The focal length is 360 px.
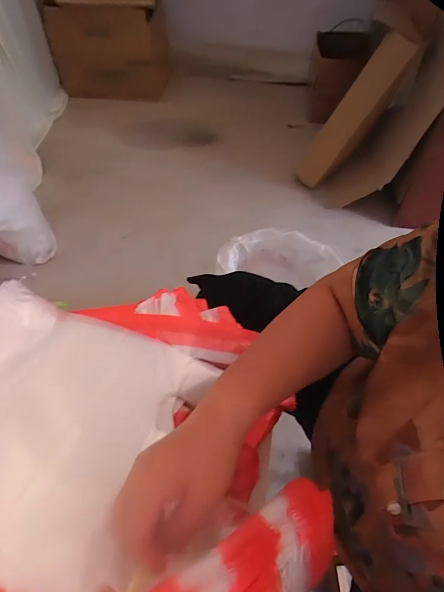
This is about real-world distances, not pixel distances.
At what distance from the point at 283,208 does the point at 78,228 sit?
82.3 centimetres

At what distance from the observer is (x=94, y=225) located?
4.812 ft

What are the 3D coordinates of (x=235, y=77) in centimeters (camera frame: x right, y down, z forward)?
(6.5, -105.7, 175.2)

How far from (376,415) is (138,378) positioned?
283 mm

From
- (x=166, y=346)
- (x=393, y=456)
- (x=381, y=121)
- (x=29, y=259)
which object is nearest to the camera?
(x=393, y=456)

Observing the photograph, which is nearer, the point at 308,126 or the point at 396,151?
the point at 396,151

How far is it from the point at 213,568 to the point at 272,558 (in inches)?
1.72

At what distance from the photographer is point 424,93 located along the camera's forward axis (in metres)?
1.008

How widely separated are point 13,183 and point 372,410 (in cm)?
131.1

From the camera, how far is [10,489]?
1.268 feet

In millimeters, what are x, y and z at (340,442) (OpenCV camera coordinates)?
(162, 199, 494)

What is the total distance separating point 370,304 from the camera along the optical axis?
14.09 inches

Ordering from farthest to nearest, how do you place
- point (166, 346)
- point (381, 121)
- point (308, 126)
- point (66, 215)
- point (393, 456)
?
point (308, 126) → point (66, 215) → point (381, 121) → point (166, 346) → point (393, 456)

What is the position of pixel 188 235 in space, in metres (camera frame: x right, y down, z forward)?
(-0.114, -0.204, 1.221)

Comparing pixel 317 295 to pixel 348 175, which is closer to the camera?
pixel 317 295

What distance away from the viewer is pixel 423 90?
39.55 inches

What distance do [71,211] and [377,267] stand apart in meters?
1.355

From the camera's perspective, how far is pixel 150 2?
142.2cm

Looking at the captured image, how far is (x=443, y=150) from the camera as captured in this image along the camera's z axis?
1.056 meters

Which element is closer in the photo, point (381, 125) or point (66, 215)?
point (381, 125)

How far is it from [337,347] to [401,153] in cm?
99.8

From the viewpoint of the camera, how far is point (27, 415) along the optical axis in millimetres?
419

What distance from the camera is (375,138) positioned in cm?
116.0
